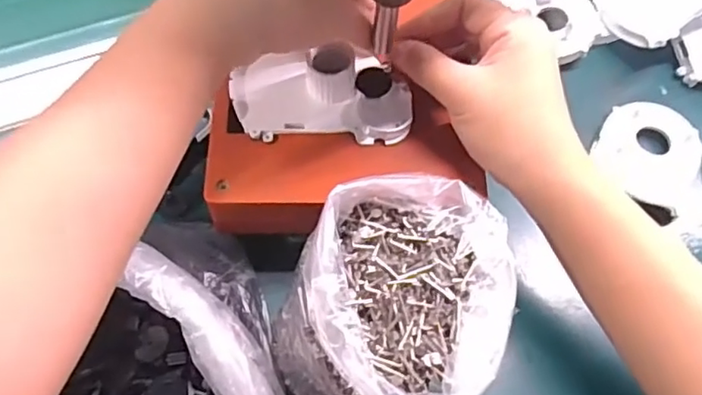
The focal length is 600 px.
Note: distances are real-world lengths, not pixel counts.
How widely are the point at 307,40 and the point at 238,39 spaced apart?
1.47 inches

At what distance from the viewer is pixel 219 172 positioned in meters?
0.323

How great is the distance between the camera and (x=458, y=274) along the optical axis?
292 mm

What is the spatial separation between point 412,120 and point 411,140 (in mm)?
12

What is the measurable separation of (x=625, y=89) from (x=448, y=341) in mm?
276

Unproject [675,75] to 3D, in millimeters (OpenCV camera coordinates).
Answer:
(237, -89, 450)

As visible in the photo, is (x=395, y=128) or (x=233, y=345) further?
(x=395, y=128)

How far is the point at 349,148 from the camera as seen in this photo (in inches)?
13.16

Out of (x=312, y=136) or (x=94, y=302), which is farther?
(x=312, y=136)

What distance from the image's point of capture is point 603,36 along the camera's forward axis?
17.68 inches

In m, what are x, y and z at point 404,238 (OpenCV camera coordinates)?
(0.026, 0.020, 0.299)

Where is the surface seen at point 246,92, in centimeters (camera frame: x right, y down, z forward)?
(-6.0, -6.0, 34.0)

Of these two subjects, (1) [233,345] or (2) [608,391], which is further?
(2) [608,391]

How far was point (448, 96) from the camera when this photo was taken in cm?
30.8

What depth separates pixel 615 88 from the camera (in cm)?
45.0

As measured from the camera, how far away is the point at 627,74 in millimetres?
451

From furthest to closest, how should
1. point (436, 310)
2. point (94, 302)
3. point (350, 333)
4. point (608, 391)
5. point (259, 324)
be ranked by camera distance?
1. point (608, 391)
2. point (259, 324)
3. point (436, 310)
4. point (350, 333)
5. point (94, 302)

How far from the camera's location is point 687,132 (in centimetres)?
41.7

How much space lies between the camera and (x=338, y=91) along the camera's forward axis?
340 mm

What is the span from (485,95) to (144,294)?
0.630 feet

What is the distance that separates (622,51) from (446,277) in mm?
265

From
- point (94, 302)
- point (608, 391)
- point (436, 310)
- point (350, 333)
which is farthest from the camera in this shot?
point (608, 391)

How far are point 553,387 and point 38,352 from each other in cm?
29.4
